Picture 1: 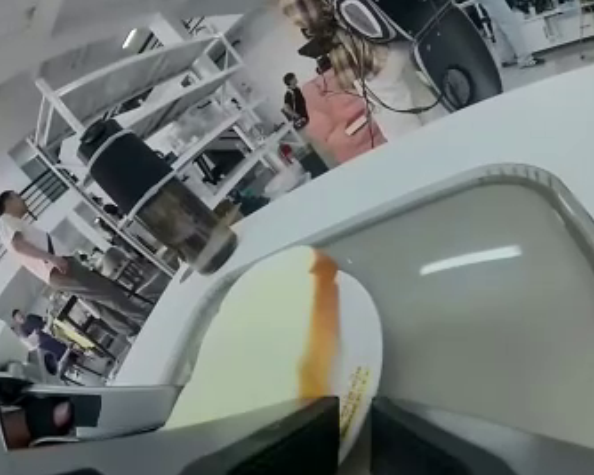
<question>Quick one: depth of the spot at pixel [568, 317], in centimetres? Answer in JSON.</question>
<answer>{"result_cm": 7.2}</answer>
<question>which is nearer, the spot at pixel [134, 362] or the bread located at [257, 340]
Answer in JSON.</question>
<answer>{"result": "bread located at [257, 340]"}</answer>
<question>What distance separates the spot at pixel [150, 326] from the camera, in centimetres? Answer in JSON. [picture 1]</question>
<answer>{"result_cm": 47.3}</answer>
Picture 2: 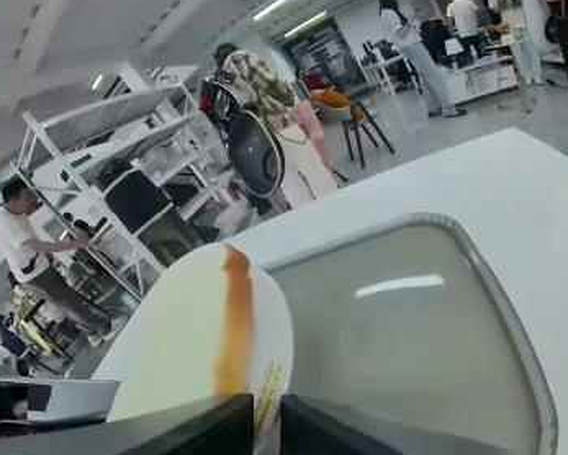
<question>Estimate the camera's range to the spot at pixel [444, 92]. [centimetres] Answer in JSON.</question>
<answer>{"result_cm": 247.6}</answer>
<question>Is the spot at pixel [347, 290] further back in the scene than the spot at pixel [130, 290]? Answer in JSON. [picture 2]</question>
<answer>{"result": false}</answer>
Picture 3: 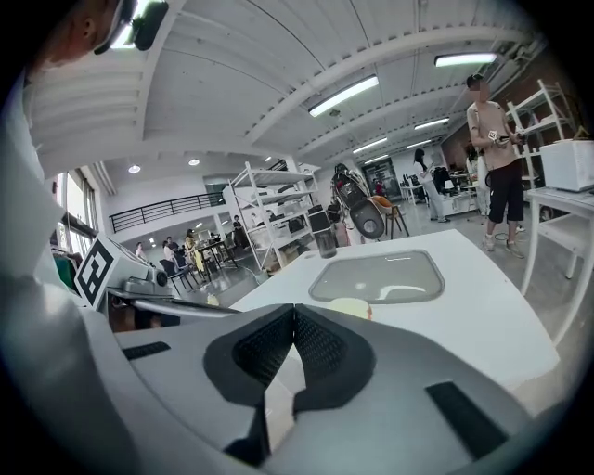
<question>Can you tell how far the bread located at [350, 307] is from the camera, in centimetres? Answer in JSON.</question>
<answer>{"result_cm": 26.3}</answer>
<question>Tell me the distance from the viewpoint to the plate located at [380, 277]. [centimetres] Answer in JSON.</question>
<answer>{"result_cm": 36.8}</answer>
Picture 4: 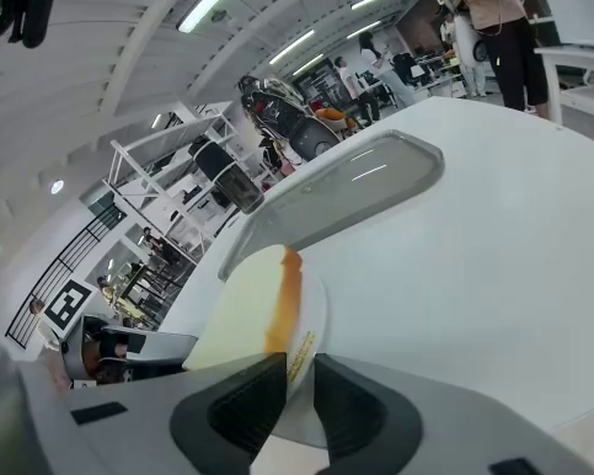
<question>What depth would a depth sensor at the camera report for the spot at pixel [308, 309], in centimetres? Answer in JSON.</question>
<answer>{"result_cm": 12.2}</answer>
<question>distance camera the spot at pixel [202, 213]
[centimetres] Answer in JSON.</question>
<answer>{"result_cm": 193.3}</answer>
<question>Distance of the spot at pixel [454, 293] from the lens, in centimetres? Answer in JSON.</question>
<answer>{"result_cm": 8.2}</answer>
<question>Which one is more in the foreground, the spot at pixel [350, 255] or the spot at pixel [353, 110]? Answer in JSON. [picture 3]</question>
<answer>{"result": "spot at pixel [350, 255]"}</answer>
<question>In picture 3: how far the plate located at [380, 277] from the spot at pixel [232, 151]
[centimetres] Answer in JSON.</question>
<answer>{"result_cm": 324.9}</answer>
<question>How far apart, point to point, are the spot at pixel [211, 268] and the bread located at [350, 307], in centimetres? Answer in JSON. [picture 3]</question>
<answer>{"result_cm": 397.7}</answer>
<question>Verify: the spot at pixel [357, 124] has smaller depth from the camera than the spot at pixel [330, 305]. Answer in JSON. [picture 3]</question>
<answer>{"result": false}</answer>
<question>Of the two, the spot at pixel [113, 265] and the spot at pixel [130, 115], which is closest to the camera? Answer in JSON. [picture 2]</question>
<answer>{"result": "spot at pixel [113, 265]"}</answer>
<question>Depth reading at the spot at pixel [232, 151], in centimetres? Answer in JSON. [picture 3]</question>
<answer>{"result_cm": 252.2}</answer>
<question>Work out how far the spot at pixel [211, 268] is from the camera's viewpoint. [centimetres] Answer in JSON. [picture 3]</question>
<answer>{"result_cm": 336.7}</answer>
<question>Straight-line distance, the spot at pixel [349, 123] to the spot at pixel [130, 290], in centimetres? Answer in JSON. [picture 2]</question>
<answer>{"result_cm": 264.4}</answer>
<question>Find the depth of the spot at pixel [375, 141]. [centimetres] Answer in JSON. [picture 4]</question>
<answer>{"result_cm": 33.3}</answer>
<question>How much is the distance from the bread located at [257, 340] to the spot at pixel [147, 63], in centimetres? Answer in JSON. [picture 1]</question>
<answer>{"result_cm": 270.9}</answer>
